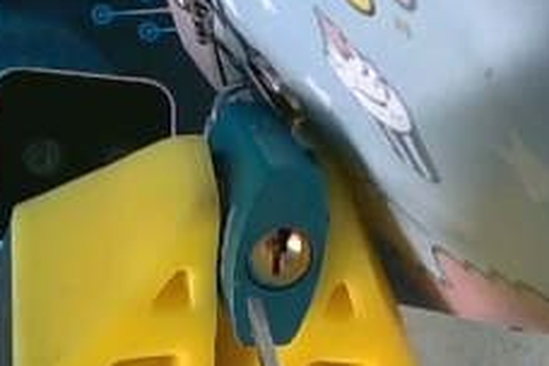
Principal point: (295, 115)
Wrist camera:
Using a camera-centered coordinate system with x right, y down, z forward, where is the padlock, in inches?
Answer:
-0.1, 0.4, 4.4
